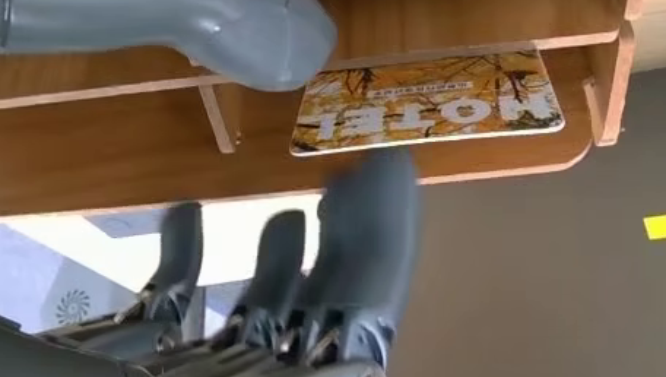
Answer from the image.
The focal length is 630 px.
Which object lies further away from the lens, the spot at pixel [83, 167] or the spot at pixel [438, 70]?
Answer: the spot at pixel [83, 167]
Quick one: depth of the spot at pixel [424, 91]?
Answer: 13.4 cm
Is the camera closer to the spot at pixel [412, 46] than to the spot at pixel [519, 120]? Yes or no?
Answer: no
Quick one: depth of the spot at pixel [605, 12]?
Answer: 14.2 cm
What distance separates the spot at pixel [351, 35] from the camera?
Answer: 15.0 cm
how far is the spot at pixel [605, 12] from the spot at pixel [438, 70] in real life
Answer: 3.9 cm
